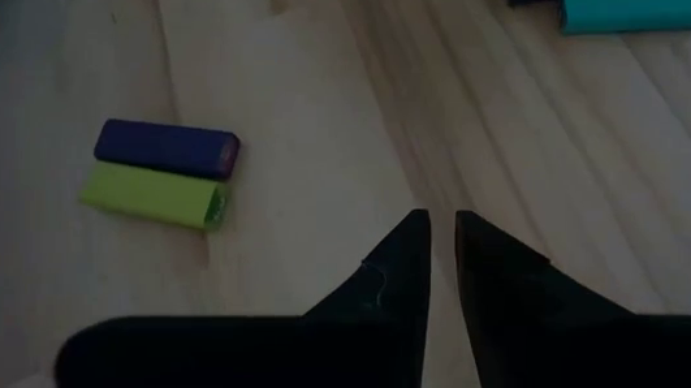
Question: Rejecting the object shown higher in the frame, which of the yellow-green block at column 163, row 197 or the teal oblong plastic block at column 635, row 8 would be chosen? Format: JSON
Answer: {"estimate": "the yellow-green block"}

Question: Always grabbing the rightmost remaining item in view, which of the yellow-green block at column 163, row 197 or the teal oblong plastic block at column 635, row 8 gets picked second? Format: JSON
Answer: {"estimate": "the yellow-green block"}

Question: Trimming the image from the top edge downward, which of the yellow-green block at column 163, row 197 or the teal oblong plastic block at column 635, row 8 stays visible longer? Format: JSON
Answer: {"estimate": "the yellow-green block"}

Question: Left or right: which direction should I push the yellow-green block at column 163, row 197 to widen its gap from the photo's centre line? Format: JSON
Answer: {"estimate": "left"}

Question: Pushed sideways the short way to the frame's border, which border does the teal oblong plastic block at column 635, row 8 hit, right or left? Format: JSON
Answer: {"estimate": "right"}

